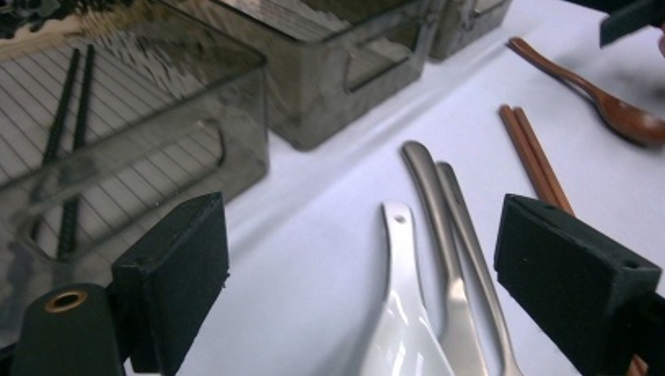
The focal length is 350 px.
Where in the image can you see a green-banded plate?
Can't see any green-banded plate
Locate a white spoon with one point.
(x=401, y=319)
